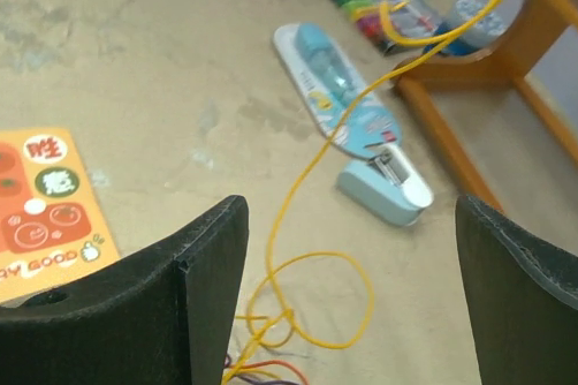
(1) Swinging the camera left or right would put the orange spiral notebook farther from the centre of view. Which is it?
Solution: Right
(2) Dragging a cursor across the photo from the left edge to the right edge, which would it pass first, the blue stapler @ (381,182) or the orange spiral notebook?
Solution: The orange spiral notebook
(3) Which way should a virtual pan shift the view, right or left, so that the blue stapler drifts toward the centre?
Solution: Right
